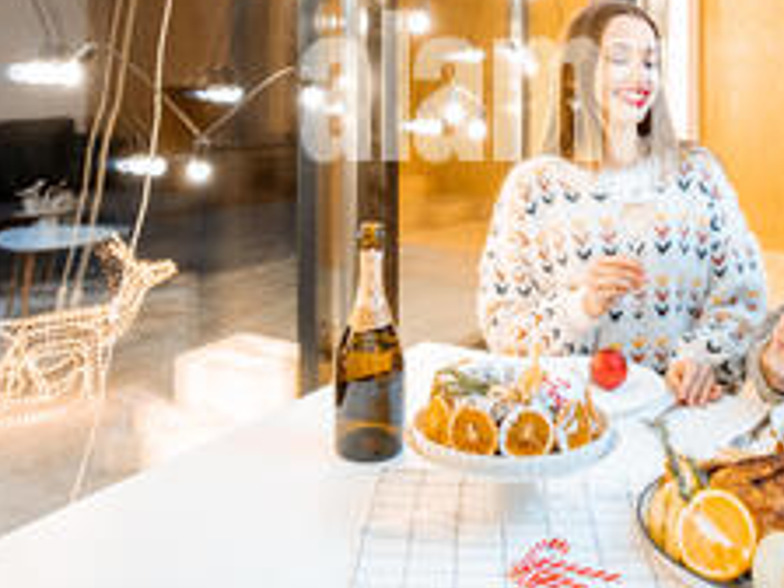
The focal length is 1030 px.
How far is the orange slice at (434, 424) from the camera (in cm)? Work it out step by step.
Edges: (434, 395), (434, 444)
Real size ≈ 5.2 cm
Apparent size = 444 - 395 = 49 px
Depth = focal length × real size / apparent size = 1030 × 5.2 / 49 = 109.3 cm
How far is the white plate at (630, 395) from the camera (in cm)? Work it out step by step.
Edges: (576, 380), (668, 392)
Real size ≈ 12.3 cm
Apparent size = √((668 - 576)² + (392 - 380)²) = 93 px
Depth = focal length × real size / apparent size = 1030 × 12.3 / 93 = 136.2 cm
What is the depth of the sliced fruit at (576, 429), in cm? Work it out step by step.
Edges: (578, 401), (578, 449)
Real size ≈ 5.1 cm
Apparent size = 449 - 401 = 48 px
Depth = focal length × real size / apparent size = 1030 × 5.1 / 48 = 109.4 cm
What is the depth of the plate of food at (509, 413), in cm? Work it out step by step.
Edges: (408, 424), (614, 432)
Real size ≈ 21.3 cm
Apparent size = √((614 - 408)² + (432 - 424)²) = 206 px
Depth = focal length × real size / apparent size = 1030 × 21.3 / 206 = 106.5 cm
